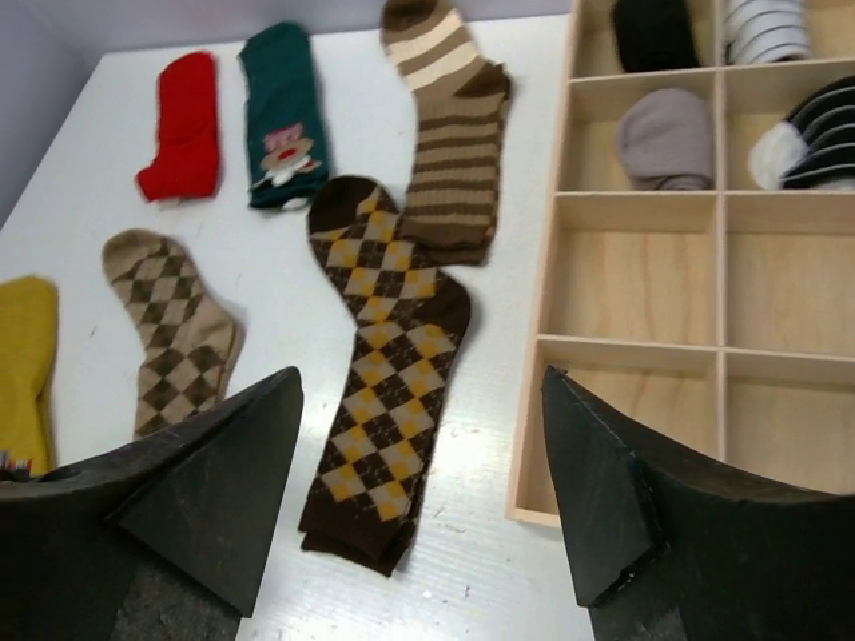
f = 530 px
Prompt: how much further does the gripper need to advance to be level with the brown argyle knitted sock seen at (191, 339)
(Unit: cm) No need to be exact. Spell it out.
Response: twenty centimetres

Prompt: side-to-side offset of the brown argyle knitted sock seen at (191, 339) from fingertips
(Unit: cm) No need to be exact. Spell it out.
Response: twenty-one centimetres to the left

